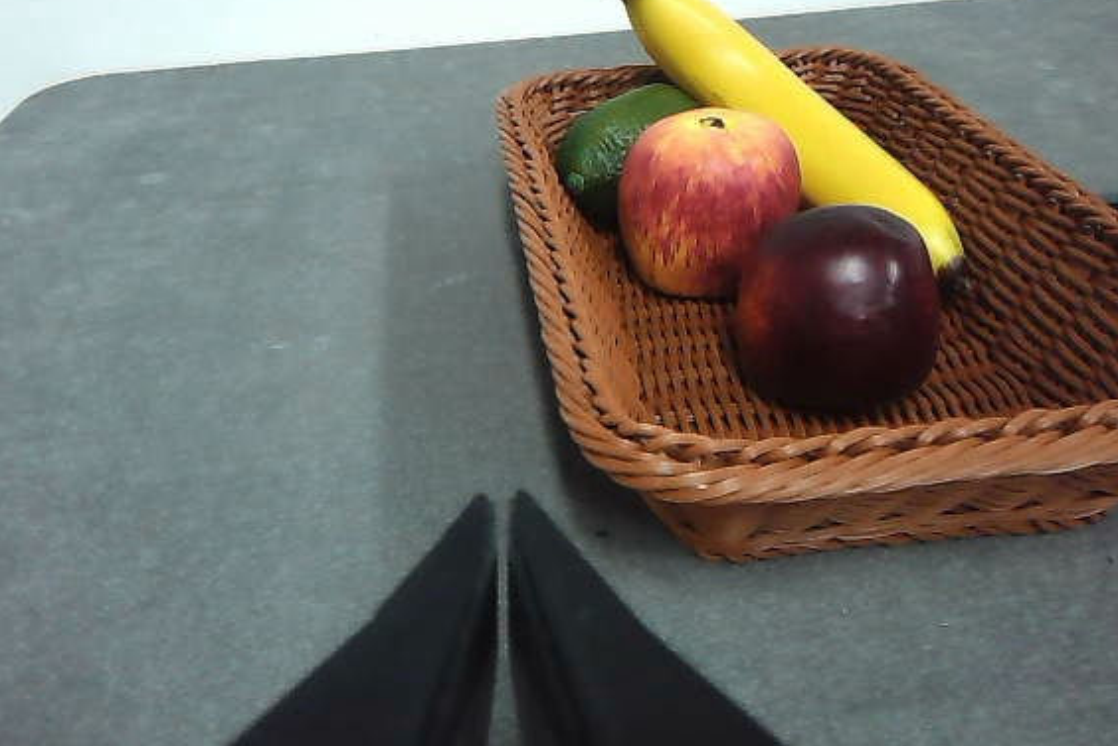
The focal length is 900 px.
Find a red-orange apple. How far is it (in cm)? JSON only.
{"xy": [711, 179], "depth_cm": 32.2}
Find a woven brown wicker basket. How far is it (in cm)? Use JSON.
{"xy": [1006, 446], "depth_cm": 21.1}
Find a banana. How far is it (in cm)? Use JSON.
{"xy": [715, 60], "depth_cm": 39.6}
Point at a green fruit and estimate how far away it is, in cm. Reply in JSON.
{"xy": [592, 153], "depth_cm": 38.9}
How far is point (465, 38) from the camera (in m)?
0.700
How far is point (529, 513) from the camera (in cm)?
11.5
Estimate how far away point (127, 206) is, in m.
0.484
